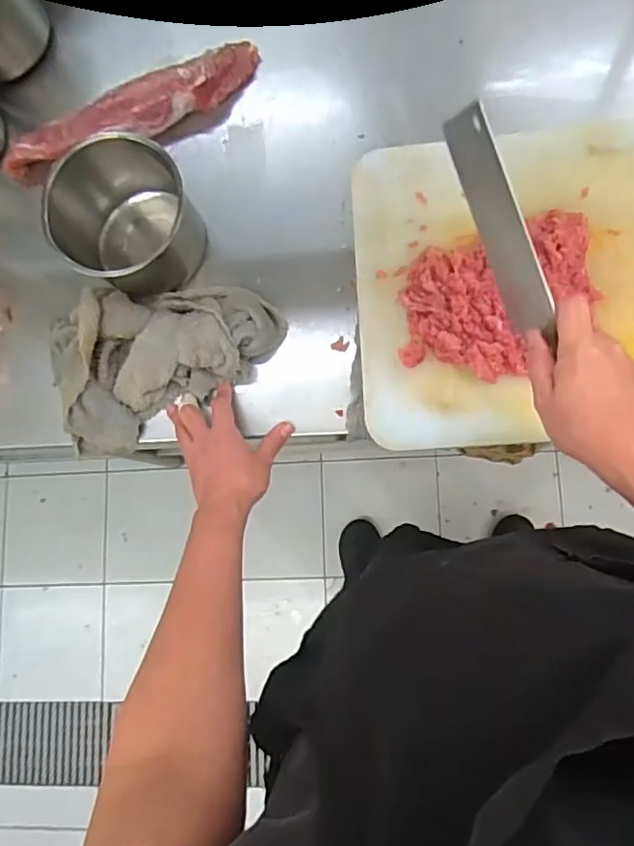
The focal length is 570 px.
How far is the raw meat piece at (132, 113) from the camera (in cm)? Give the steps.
Edges: (3, 164), (259, 62)
Real size ≈ 34.8 cm
Apparent size = √((259 - 3)² + (164 - 62)²) = 276 px
Distance = focal length × real size / apparent size = 570 × 34.8 / 276 = 71.9 cm
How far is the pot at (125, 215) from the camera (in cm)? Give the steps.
Edges: (42, 223), (205, 224)
Real size ≈ 18.6 cm
Apparent size = √((205 - 42)² + (224 - 223)²) = 163 px
Distance = focal length × real size / apparent size = 570 × 18.6 / 163 = 65.0 cm
